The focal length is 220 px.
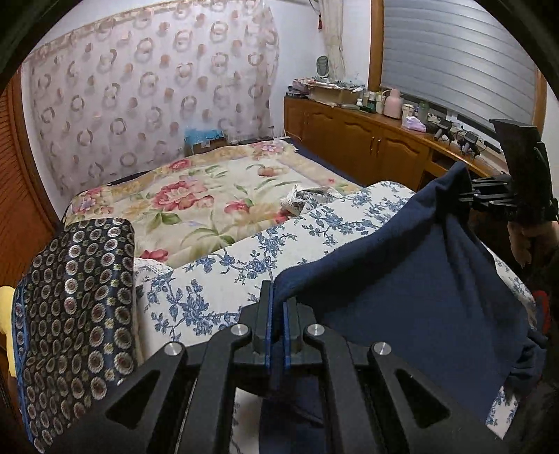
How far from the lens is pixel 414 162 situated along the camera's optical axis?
1.074 m

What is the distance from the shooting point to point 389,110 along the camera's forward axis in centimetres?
127.7

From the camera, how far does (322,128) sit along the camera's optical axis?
1662 mm

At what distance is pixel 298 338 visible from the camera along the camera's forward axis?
7.5 cm

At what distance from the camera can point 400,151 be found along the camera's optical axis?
112.8cm

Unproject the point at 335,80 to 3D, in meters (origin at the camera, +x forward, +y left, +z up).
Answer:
(1.559, -0.539, 1.400)

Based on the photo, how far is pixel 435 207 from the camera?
185 millimetres

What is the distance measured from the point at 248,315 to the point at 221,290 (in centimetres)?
14.8

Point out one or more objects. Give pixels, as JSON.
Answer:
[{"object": "navy-blue fleece garment", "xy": [391, 265]}]

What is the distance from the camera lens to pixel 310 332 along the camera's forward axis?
0.249 feet

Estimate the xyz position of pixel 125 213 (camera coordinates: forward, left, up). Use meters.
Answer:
(0.784, 0.678, 0.086)

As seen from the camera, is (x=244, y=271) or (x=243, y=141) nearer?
(x=244, y=271)

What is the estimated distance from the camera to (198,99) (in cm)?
148.6

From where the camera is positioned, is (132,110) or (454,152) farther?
(132,110)

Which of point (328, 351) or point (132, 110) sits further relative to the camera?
point (132, 110)

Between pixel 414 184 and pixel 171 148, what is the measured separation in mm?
1905

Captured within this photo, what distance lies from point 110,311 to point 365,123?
5.242 ft

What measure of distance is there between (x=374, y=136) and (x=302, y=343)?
4.988 feet
